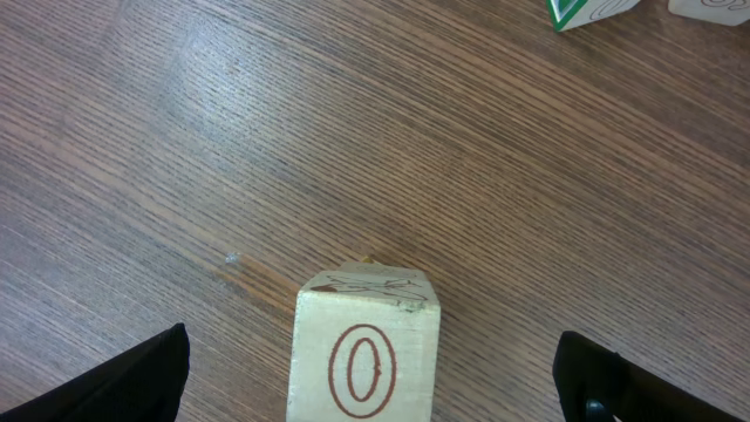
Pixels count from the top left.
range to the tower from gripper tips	0.6 inches.
